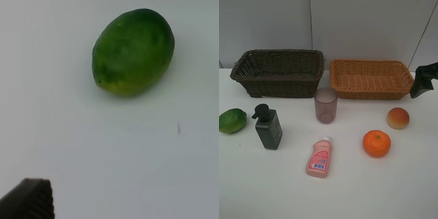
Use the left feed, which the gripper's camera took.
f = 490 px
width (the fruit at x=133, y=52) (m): 0.063
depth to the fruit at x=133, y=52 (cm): 39.2
